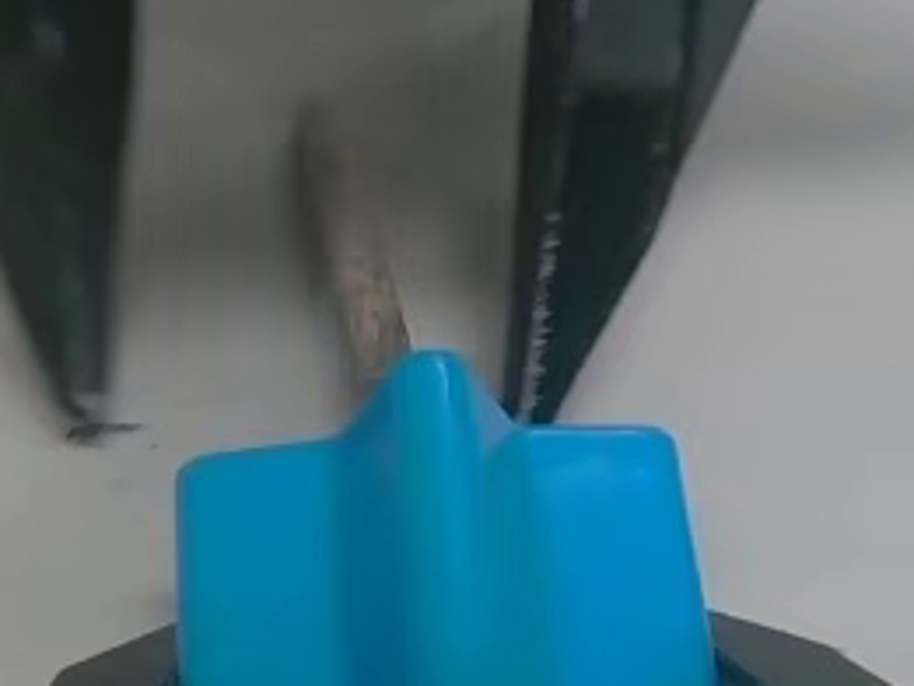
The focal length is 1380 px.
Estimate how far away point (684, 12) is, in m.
0.10
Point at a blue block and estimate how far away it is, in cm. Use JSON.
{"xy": [442, 638], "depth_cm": 7.3}
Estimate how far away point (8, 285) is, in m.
0.11
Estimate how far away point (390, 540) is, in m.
0.08
